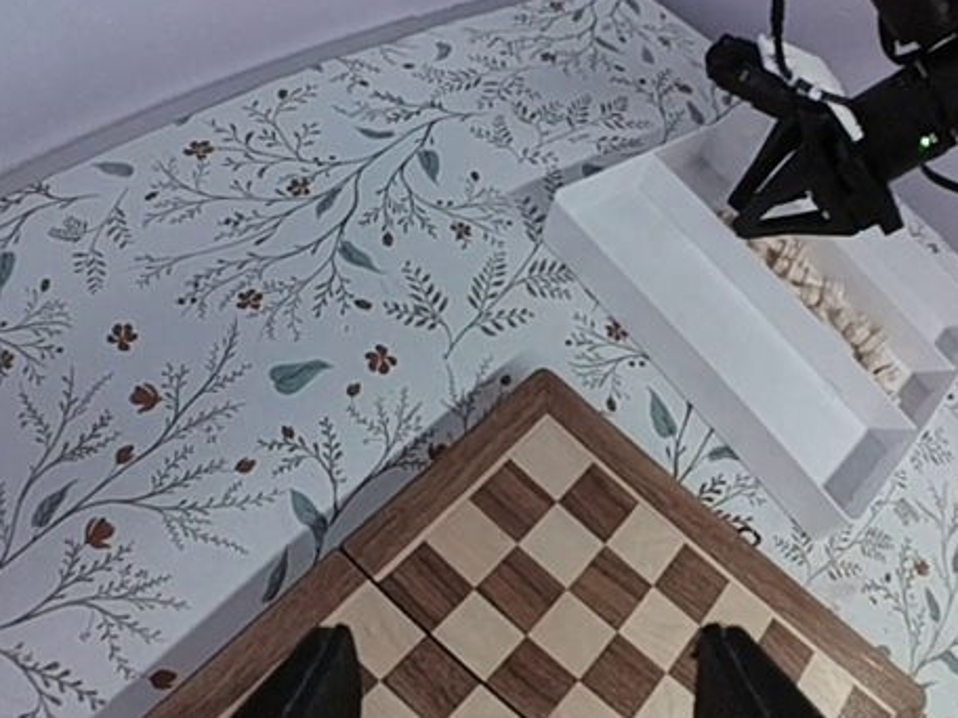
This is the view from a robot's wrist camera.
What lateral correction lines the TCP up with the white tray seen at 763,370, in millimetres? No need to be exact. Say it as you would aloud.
One hundred fifty-one millimetres right.
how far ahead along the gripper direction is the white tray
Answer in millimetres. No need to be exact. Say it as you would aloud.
Three hundred sixteen millimetres.
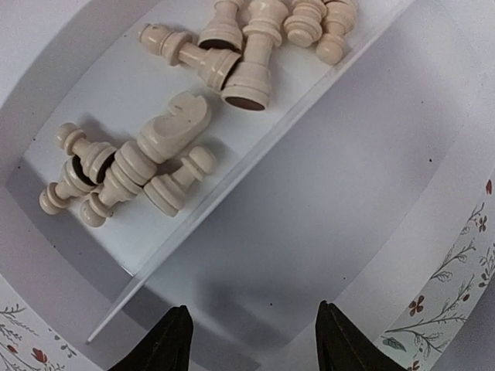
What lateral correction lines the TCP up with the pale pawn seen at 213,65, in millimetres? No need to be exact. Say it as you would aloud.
Thirteen millimetres left.
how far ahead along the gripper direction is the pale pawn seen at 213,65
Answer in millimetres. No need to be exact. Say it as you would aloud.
Thirty-two millimetres.
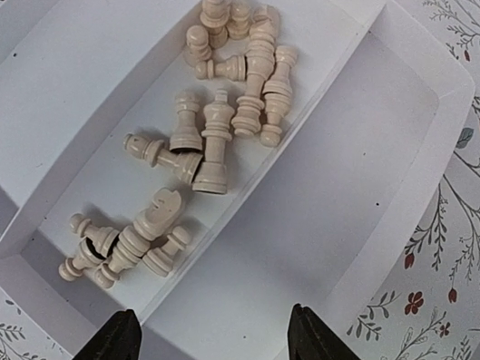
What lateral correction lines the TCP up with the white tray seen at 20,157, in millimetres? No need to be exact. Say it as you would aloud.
One hundred sixteen millimetres left.
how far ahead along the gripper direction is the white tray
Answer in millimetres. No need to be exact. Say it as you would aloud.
Ninety-one millimetres.
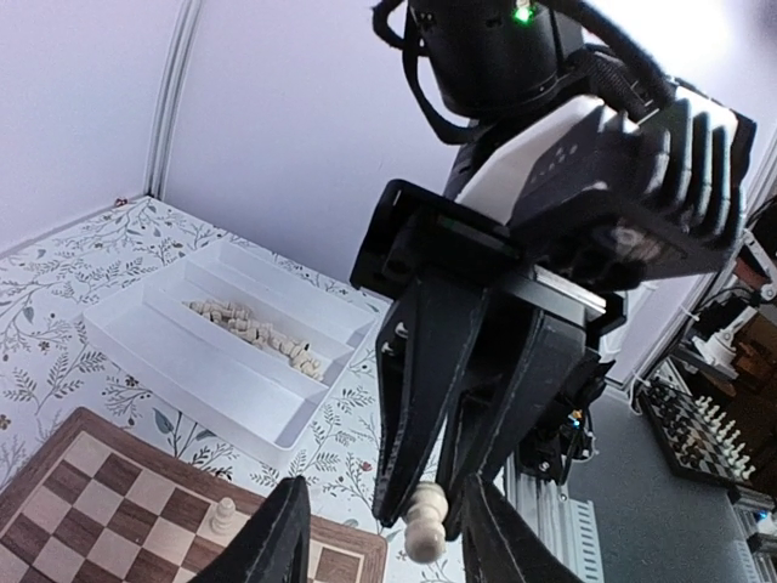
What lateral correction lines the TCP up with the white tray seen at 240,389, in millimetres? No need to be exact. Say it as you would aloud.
One hundred fifty-two millimetres left.
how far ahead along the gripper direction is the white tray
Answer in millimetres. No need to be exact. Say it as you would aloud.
Two hundred fifty-nine millimetres.
